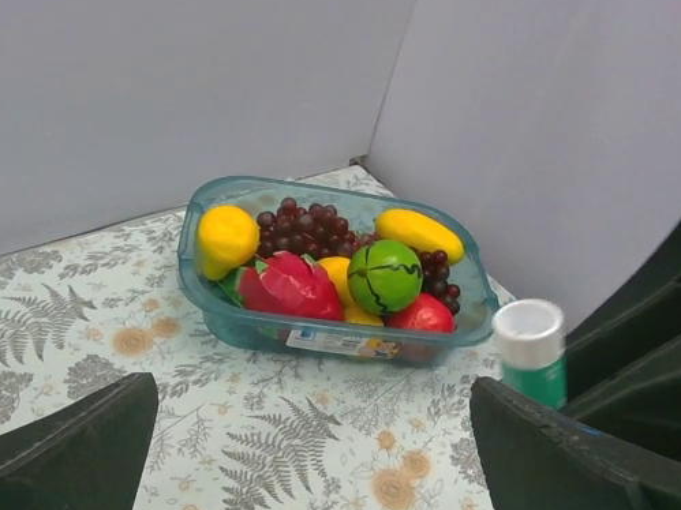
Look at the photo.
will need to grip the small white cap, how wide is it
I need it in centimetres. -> I'd put it at 2 centimeters.
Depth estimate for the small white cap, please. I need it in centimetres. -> Roughly 16 centimeters.
